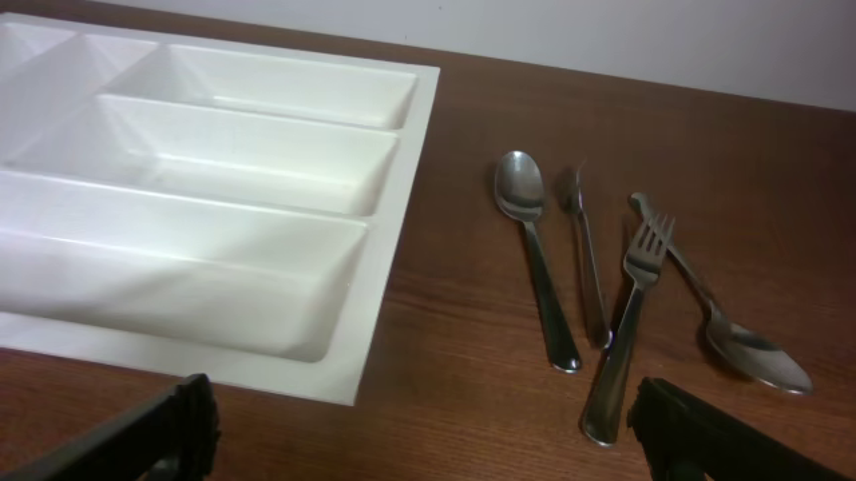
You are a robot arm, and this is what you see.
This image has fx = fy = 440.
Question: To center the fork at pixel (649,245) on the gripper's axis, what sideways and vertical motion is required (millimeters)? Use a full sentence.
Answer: The alignment correction needed for the fork at pixel (649,245) in the gripper's frame is 174 mm right and 73 mm down.

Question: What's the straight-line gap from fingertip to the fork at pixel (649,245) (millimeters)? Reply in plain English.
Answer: Straight-line range from the fingertips to the fork at pixel (649,245): 301 mm.

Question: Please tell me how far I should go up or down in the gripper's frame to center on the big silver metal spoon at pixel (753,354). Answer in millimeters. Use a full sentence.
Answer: In the gripper frame, the vertical correction needed to align with the big silver metal spoon at pixel (753,354) is 102 mm down.

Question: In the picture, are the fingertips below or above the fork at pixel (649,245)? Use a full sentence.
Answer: The fingertips appear below the fork at pixel (649,245) in the picture.

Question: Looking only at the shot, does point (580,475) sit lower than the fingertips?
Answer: Yes.

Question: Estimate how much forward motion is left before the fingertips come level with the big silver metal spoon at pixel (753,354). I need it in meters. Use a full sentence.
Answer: The fingertips would draw even with the big silver metal spoon at pixel (753,354) after a forward move of 0.139 m.

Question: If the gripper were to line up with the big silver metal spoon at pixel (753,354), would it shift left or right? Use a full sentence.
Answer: Measured against the claw, the big silver metal spoon at pixel (753,354) lies right.

